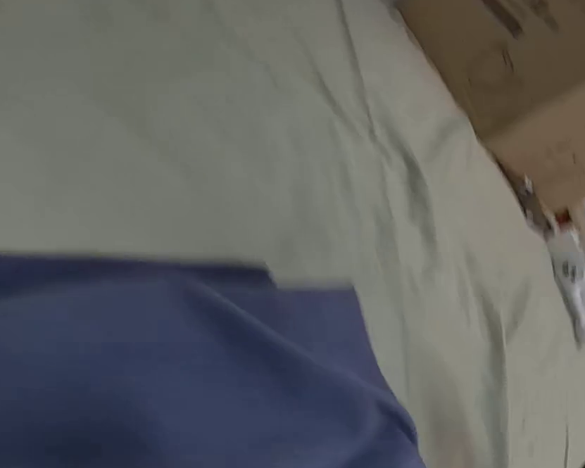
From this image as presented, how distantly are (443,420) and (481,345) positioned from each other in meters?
0.11

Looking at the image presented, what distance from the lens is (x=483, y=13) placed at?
0.79 metres

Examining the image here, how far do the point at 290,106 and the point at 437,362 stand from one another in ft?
0.73

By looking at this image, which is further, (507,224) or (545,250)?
(545,250)

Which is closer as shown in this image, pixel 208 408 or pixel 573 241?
pixel 208 408

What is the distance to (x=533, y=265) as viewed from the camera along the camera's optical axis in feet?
1.85

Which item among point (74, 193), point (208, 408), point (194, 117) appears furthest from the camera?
point (194, 117)

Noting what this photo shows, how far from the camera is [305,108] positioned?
0.33 metres

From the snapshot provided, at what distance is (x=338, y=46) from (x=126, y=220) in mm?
392

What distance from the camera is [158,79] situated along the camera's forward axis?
0.781ft

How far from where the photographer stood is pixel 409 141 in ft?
1.42

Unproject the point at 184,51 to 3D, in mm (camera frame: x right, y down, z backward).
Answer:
(-76, -135, -272)

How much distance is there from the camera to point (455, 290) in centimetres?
32.6

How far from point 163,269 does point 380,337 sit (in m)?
0.14

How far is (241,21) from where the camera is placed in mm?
351

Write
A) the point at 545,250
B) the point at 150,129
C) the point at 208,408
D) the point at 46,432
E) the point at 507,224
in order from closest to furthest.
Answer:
1. the point at 46,432
2. the point at 208,408
3. the point at 150,129
4. the point at 507,224
5. the point at 545,250

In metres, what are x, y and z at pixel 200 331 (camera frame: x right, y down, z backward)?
(-0.036, 0.037, -0.152)

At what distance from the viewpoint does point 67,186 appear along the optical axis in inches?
6.41

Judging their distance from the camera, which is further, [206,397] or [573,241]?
[573,241]

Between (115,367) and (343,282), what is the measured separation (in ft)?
0.48

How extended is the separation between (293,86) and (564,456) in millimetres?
485

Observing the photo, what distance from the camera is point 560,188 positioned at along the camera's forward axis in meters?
0.89

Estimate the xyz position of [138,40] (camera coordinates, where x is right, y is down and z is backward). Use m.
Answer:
(-0.103, -0.137, -0.249)
